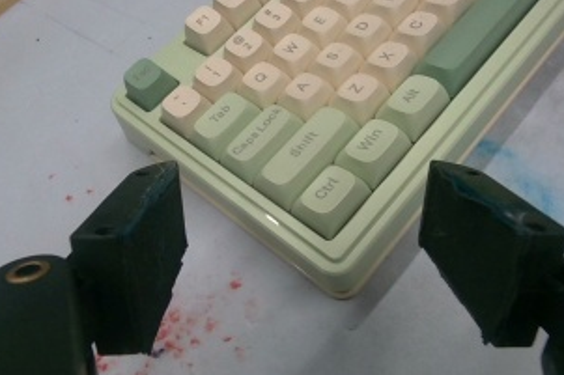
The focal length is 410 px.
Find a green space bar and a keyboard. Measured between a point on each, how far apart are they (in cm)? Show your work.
Green space bar: pixel (458, 53), depth ≈ 14.7 cm
Keyboard: pixel (310, 90), depth ≈ 15.5 cm
Offset across the image ≈ 5.5 cm
Depth offset = 15.5 - 14.7 = 0.8 cm
Distance = sqrt(offset across the image^2 + depth offset^2) = sqrt(5.5^2 + 0.8^2) = 5.6 cm
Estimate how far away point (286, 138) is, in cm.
15.1
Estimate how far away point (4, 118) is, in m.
0.26
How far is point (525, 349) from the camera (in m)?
0.12
